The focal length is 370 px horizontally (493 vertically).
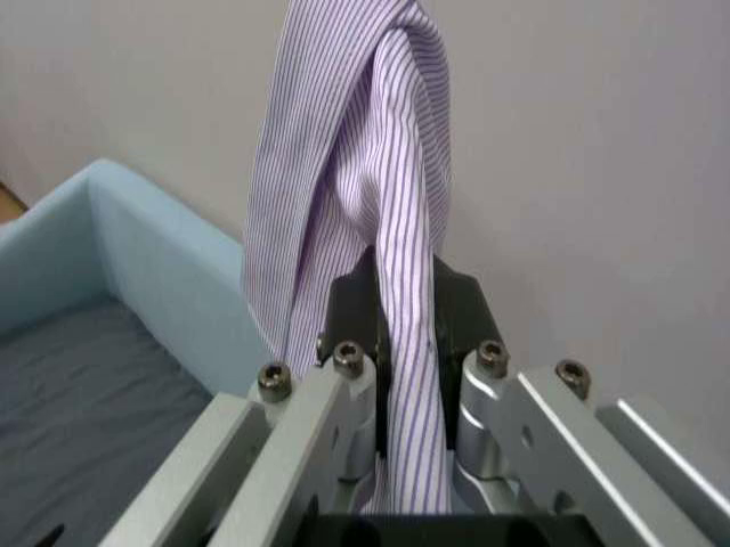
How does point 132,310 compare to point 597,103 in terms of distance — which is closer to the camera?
point 597,103

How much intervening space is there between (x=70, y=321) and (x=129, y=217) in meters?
0.429

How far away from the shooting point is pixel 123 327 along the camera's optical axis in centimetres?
130.6

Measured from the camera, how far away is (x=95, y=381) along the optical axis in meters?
1.124

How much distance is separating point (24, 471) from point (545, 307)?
1.226m

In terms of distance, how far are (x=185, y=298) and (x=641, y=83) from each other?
1110mm

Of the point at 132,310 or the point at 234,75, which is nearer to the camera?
the point at 234,75

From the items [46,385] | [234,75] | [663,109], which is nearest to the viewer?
[663,109]

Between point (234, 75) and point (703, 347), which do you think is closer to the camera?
point (703, 347)

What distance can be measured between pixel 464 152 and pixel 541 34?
154 mm

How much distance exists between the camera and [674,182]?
0.442 meters

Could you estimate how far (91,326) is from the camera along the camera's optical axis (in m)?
1.300

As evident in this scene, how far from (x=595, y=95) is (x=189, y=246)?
0.944 metres

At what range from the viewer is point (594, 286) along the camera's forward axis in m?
0.533

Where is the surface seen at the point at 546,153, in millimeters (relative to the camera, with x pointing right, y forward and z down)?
(259, 510, -128)

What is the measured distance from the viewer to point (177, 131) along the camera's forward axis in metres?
0.971

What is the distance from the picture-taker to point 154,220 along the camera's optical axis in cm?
107.4

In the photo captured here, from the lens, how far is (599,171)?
1.583 feet

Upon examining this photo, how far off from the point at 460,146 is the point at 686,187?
0.283 m

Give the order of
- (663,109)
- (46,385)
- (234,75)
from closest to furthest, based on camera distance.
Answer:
(663,109), (234,75), (46,385)

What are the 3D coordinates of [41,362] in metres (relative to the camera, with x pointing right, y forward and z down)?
(-1.018, 1.162, 0.208)

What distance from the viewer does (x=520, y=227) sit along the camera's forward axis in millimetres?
566

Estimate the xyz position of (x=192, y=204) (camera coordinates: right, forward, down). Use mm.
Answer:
(-479, 1043, -152)
